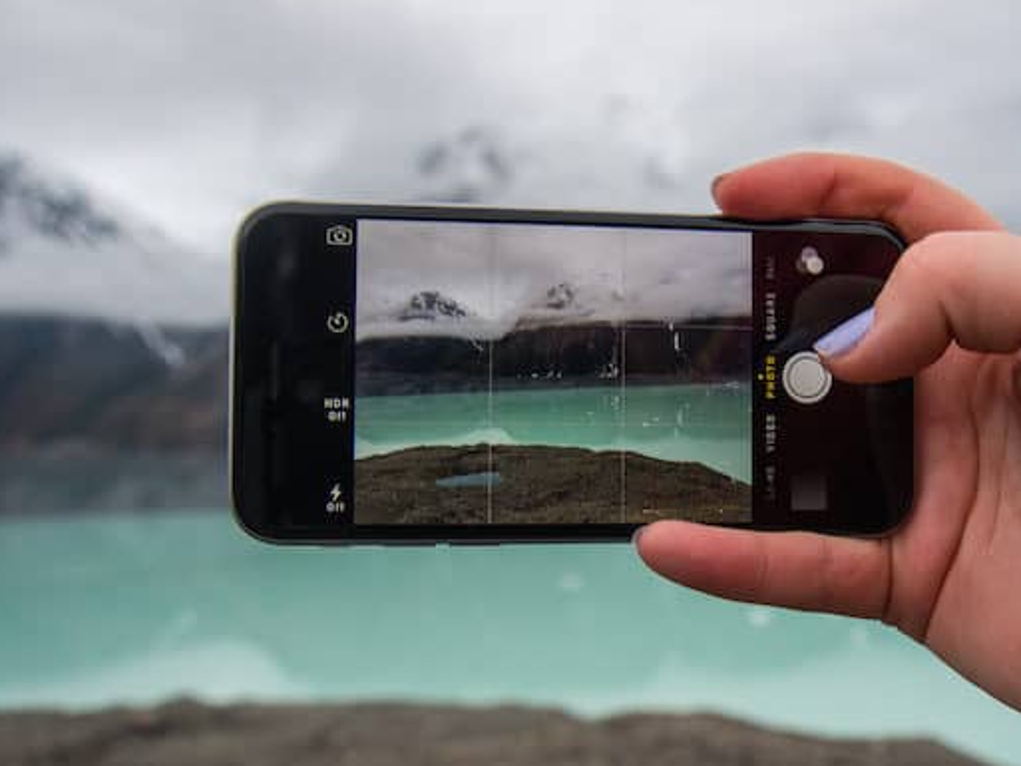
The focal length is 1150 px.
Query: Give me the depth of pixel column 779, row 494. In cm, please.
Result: Close to 23.9 cm.
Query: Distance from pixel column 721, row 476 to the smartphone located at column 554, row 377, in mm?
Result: 40 mm or so.
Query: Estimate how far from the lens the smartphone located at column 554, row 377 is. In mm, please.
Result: Roughly 235 mm from the viewpoint.
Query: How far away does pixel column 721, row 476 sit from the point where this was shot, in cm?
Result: I'd estimate 23.8 cm.
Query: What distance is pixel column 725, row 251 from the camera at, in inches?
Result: 9.6 in from the camera.
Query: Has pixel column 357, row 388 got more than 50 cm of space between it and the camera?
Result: no
